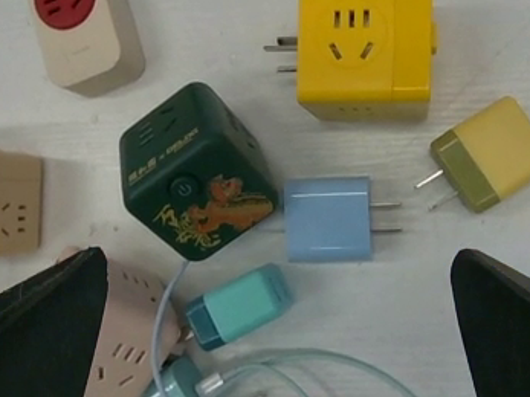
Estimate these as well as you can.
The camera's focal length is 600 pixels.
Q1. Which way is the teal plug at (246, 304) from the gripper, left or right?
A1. left

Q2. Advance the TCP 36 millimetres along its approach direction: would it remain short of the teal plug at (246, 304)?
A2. yes

